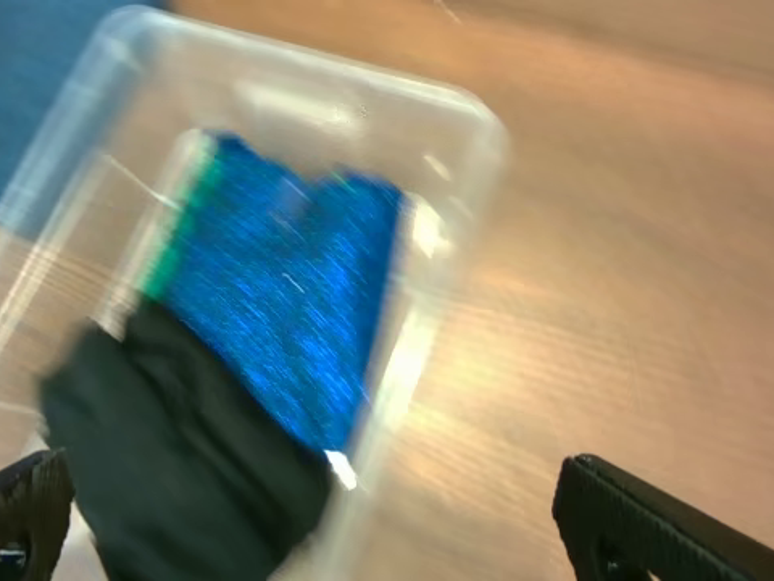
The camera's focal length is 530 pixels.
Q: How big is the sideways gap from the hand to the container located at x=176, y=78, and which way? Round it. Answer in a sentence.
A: The sideways correction needed to align the end effector with the container located at x=176, y=78 is 0.11 meters to the left.
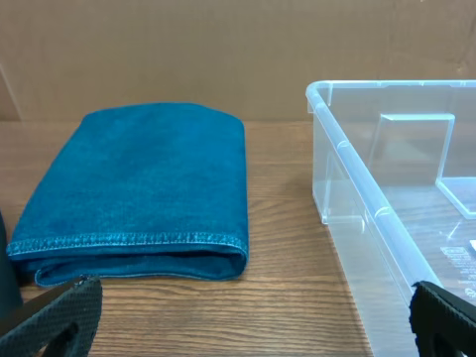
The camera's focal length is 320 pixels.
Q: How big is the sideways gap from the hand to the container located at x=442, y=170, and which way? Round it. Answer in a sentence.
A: The sideways correction needed to align the end effector with the container located at x=442, y=170 is 0.25 meters to the right.
